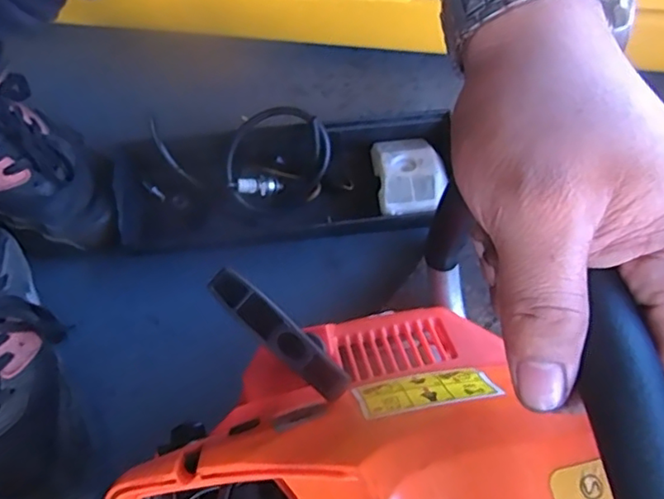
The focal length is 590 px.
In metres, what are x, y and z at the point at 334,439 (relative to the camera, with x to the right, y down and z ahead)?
(0.001, 0.075, 0.234)

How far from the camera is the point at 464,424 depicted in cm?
23.4

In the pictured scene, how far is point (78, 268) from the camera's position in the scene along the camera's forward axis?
1.638 feet

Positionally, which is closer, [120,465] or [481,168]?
[481,168]

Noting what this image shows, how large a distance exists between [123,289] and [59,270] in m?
0.055

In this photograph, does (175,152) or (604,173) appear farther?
(175,152)

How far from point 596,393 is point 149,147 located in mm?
437

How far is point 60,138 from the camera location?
0.479 m

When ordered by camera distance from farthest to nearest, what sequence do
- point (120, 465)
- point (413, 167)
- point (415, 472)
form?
point (413, 167) → point (120, 465) → point (415, 472)

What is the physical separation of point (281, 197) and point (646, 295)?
367 mm

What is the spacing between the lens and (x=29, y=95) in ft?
1.540

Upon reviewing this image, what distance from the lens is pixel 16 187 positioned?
454 mm

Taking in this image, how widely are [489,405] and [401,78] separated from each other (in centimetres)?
38.7

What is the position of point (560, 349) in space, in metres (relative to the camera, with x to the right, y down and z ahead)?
(0.063, 0.028, 0.165)

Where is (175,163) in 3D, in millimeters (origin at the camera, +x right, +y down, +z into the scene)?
(-132, -72, 500)

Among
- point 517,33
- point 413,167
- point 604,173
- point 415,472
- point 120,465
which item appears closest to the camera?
point 604,173

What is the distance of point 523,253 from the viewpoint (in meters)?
0.163

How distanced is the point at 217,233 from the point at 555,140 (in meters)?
0.376

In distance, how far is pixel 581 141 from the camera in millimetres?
162

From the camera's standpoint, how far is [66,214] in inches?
18.43

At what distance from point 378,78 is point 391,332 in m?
0.322

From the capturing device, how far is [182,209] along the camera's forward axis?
0.510 m

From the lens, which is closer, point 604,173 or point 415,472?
point 604,173
